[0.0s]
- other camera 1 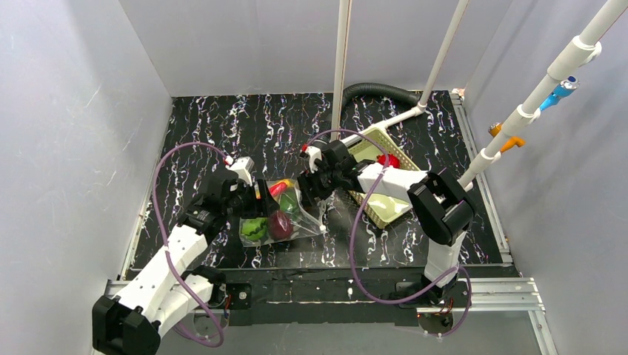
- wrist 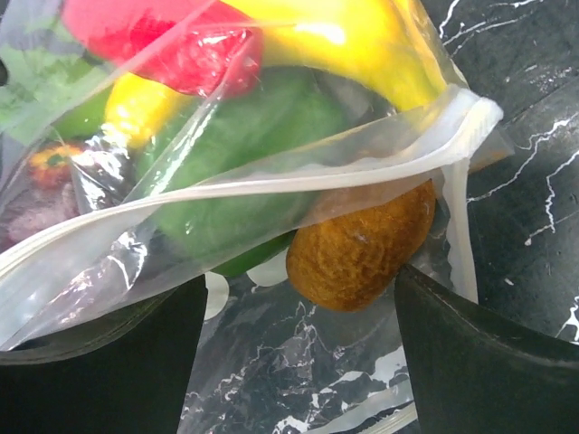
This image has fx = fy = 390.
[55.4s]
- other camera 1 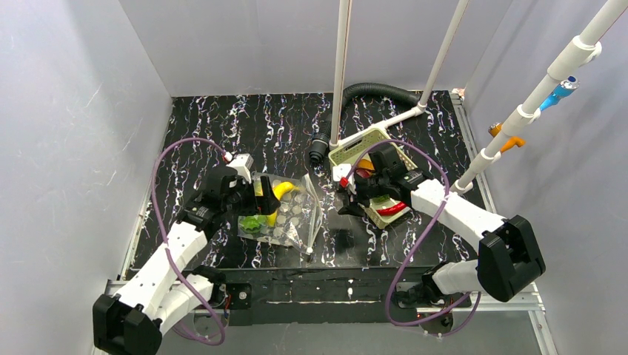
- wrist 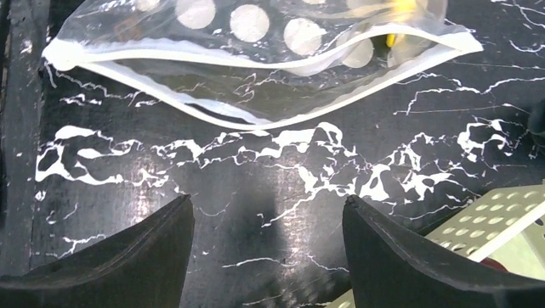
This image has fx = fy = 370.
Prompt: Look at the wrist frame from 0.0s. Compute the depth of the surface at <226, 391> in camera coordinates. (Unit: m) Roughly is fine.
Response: 0.24

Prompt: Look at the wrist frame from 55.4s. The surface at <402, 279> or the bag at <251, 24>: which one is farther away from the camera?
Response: bag at <251, 24>

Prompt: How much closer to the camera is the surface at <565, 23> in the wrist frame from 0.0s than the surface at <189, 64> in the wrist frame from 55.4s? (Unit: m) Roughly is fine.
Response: 0.13

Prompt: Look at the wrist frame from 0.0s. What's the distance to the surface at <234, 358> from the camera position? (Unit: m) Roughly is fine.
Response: 0.24

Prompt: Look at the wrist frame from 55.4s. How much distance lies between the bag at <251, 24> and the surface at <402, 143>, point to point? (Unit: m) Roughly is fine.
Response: 0.15

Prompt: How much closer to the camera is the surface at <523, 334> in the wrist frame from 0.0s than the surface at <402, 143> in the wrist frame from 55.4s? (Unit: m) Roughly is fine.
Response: 0.20

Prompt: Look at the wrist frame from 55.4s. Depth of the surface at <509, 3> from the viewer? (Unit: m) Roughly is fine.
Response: 0.30

